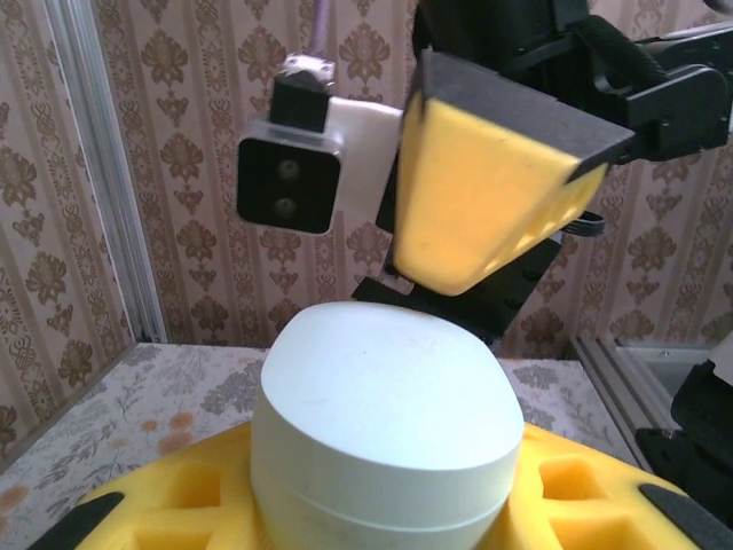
Estimate depth: the point at column 428, row 339. (Unit: mm)
Answer:
75 mm
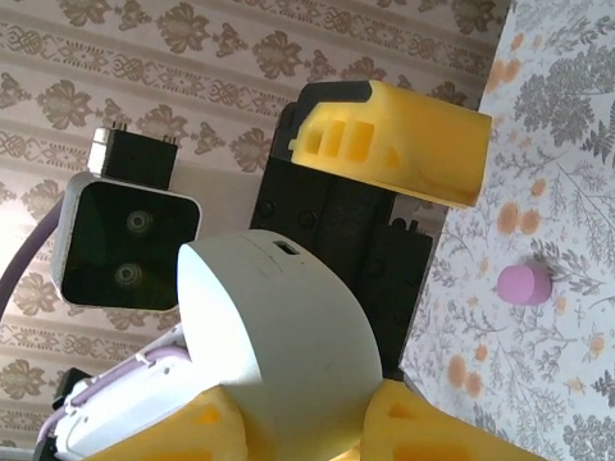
Estimate depth: the point at column 58, row 51. (Unit: mm)
Answer:
662 mm
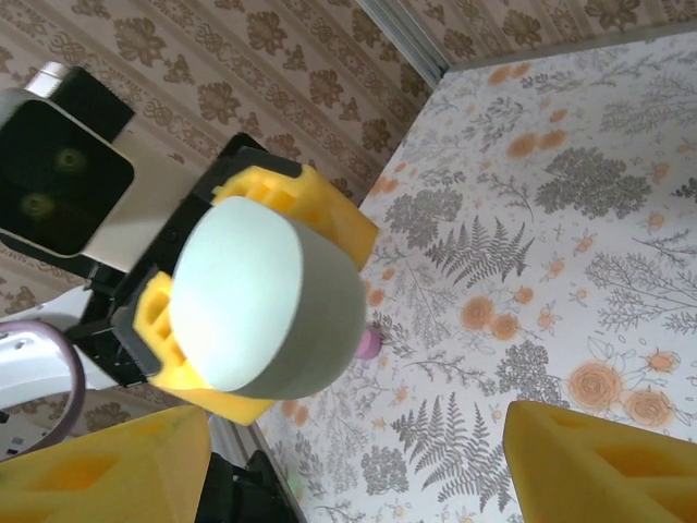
Estimate depth: the point at column 346, row 53. (Unit: mm)
Answer:
775 mm
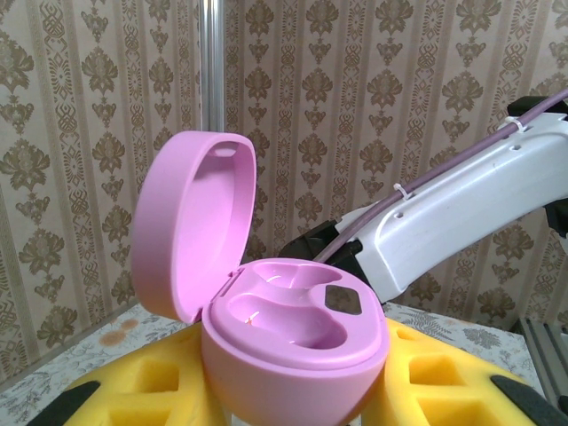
Estimate depth: the point at column 353, row 86. (Unit: mm)
Answer:
706 mm
